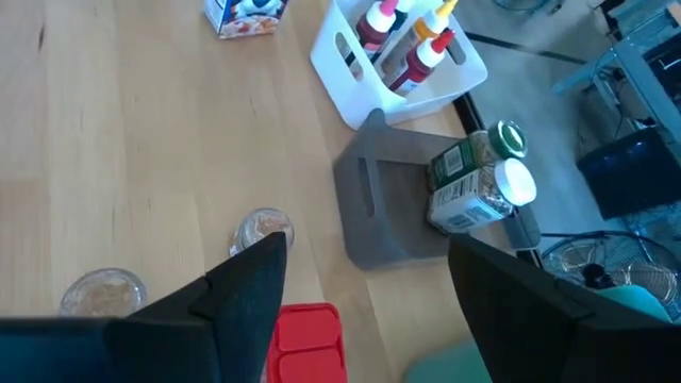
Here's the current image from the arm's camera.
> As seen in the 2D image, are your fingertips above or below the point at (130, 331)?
above
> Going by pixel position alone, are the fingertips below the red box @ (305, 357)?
no
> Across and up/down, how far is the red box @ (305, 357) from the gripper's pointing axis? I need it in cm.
2.9 cm to the left and 10.5 cm down
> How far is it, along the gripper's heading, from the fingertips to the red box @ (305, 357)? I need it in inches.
2.2 in
